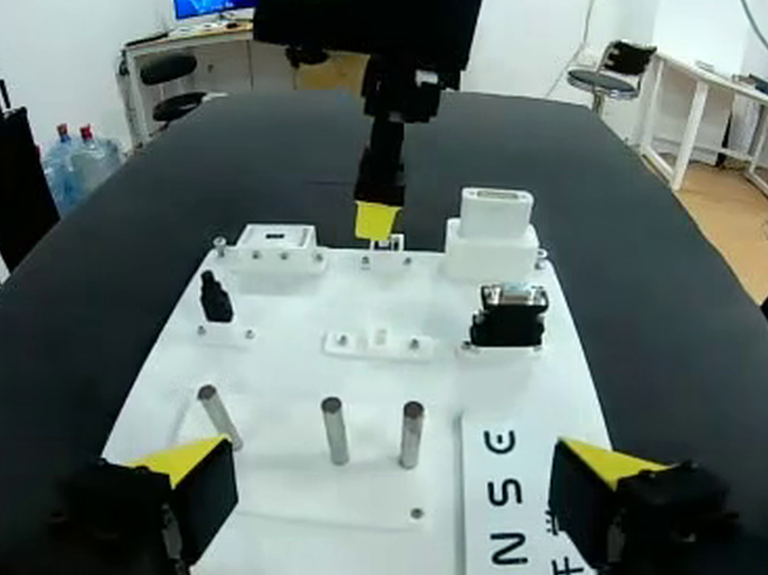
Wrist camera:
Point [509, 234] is 3.8 centimeters above the table.
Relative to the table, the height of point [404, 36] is 16.1 centimeters.
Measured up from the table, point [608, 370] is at 0.0 centimeters.
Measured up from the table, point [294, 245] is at 2.5 centimeters.
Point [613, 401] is 0.0 centimeters above the table.
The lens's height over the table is 18.4 centimeters.
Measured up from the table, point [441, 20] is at 16.9 centimeters.
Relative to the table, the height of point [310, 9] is 17.5 centimeters.
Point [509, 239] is 3.5 centimeters above the table.
